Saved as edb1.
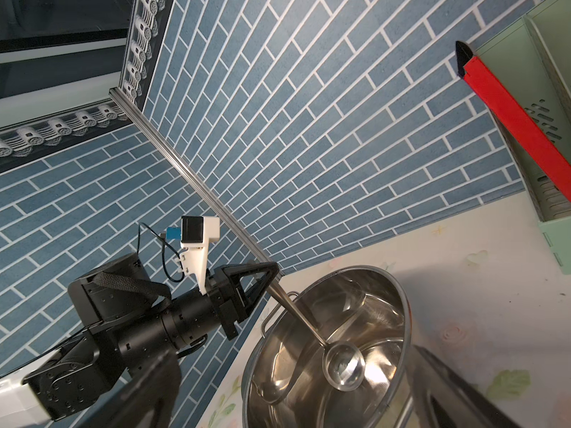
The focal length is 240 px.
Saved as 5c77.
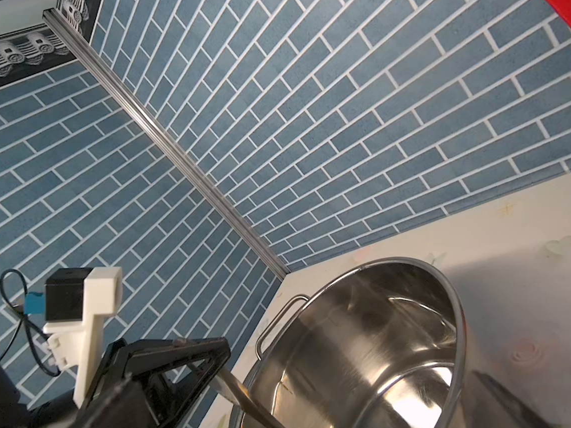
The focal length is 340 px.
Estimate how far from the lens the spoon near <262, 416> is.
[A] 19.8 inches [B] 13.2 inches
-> B
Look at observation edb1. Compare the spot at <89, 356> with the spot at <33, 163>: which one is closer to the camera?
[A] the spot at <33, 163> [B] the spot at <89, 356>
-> B
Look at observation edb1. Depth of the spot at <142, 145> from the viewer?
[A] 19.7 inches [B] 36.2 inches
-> B
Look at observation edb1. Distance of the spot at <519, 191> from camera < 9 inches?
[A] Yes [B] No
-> B
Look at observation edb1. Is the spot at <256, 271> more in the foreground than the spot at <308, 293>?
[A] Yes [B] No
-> A
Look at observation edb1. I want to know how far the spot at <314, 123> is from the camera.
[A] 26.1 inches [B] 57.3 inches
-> A
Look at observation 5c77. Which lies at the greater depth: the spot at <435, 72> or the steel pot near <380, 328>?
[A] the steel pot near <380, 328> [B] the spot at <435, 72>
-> B
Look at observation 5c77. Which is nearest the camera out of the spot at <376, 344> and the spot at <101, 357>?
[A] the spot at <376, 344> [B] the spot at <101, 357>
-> B
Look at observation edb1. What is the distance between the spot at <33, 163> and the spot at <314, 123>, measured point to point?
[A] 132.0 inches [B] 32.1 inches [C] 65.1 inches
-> B
